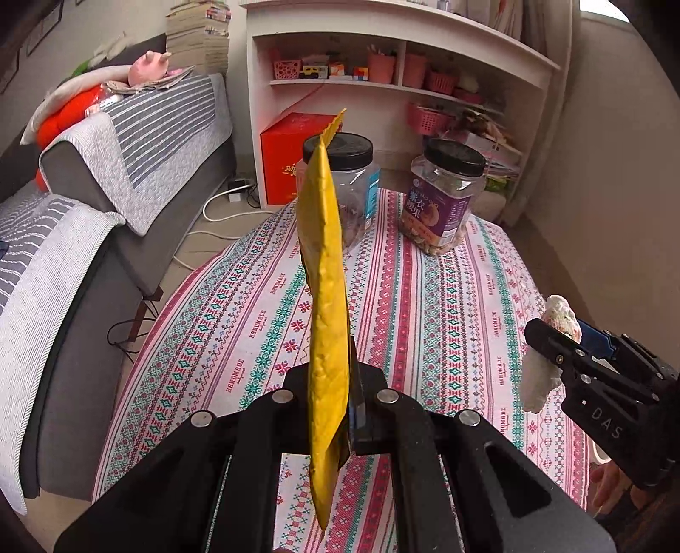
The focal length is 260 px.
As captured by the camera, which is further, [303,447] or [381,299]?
[381,299]

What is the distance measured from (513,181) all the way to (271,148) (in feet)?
2.94

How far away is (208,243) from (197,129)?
391 millimetres

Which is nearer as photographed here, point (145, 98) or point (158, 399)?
point (158, 399)

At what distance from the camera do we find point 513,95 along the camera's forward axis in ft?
2.19

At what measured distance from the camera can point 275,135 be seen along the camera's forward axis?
0.75m

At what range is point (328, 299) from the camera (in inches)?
2.44

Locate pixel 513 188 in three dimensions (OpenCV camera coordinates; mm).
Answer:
(691, -359, 792)

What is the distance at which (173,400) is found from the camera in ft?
0.75

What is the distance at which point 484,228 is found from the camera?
0.46 metres

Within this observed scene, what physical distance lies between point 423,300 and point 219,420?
1.045ft

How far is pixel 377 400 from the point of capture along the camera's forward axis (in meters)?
0.07

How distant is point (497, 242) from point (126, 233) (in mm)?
800

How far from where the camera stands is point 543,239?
77.8 centimetres

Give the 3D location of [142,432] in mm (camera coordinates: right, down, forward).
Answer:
(-214, 168, 195)

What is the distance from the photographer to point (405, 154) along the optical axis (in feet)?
3.70

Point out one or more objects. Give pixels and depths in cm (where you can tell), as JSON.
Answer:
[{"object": "grey sofa", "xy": [85, 238]}, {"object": "red box", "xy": [289, 153], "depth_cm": 79.7}, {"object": "yellow snack wrapper", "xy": [325, 298], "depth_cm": 6.2}]

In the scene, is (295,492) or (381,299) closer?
(295,492)
